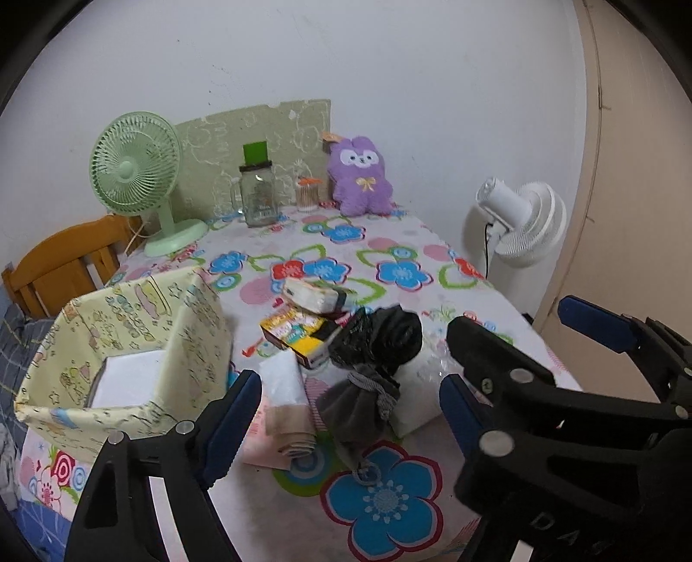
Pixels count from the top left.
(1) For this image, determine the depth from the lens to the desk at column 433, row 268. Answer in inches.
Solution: approximately 15.2 inches
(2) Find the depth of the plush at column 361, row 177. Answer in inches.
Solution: approximately 21.5 inches
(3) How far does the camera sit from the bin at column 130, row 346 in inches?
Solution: approximately 9.1 inches
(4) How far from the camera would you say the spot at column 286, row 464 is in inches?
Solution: approximately 6.5 inches
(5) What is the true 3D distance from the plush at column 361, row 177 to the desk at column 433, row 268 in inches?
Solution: approximately 11.5 inches
